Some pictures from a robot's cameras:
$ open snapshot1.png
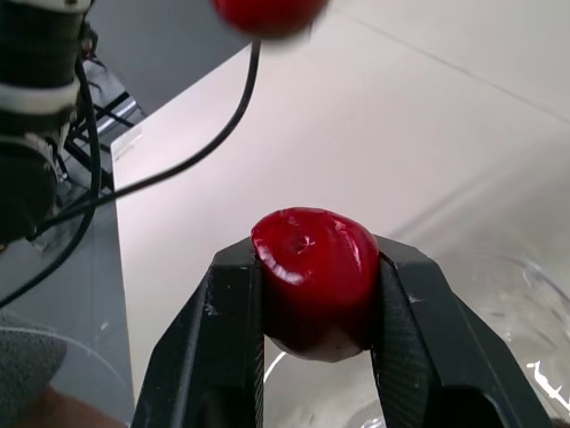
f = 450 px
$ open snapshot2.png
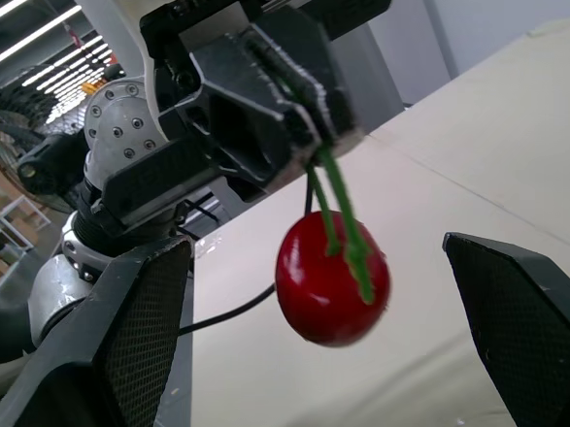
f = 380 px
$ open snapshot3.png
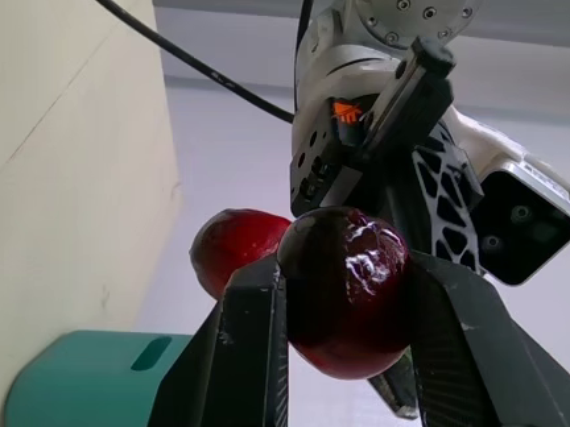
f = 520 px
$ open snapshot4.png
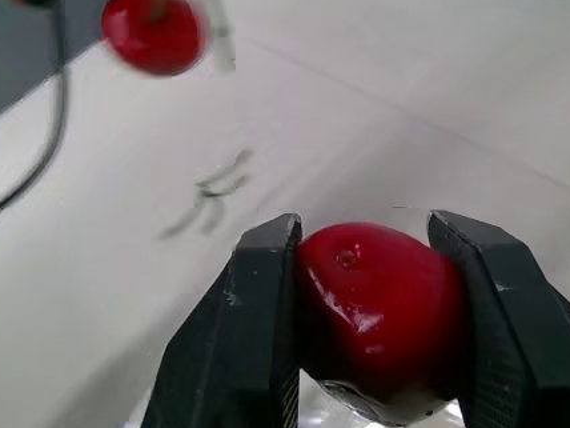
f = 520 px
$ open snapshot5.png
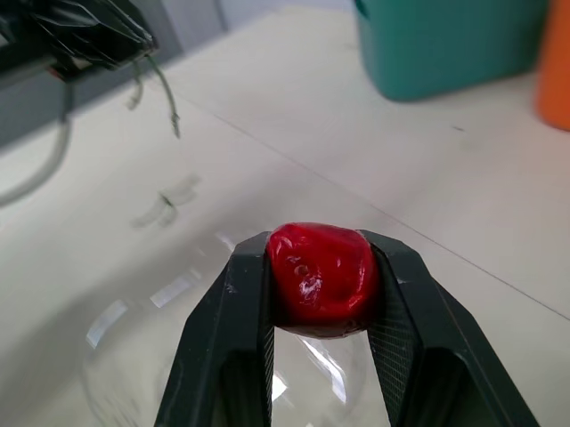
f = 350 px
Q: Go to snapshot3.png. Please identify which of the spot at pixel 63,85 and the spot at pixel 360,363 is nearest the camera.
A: The spot at pixel 360,363.
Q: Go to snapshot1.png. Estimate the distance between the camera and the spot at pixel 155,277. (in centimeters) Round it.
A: Around 43 cm.
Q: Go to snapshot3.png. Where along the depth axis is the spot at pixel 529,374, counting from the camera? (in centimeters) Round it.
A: Around 6 cm.
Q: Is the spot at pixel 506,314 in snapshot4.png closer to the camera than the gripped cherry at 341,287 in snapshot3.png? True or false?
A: True.
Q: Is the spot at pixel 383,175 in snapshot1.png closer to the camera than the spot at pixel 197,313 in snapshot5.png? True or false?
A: False.
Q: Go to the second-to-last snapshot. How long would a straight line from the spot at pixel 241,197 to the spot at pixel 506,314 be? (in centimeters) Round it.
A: Around 35 cm.
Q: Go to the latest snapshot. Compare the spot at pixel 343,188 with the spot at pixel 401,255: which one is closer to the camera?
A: The spot at pixel 401,255.
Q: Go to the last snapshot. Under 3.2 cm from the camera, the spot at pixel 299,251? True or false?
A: False.
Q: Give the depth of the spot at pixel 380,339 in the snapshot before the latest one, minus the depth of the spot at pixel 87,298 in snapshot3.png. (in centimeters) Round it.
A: -51 cm.
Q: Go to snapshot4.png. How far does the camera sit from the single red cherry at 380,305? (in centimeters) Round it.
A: Around 7 cm.
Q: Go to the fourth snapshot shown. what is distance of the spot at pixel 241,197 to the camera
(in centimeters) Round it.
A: Around 41 cm.
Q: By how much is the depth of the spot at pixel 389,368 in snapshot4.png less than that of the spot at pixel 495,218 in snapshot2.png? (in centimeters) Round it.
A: 31 cm.
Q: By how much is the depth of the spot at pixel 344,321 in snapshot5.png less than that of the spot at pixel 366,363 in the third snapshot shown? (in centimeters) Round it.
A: 2 cm.
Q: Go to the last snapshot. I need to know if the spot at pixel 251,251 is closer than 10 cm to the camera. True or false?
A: True.
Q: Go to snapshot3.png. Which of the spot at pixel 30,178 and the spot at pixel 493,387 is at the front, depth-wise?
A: The spot at pixel 493,387.
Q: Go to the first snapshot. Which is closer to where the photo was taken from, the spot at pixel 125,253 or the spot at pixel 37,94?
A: The spot at pixel 37,94.
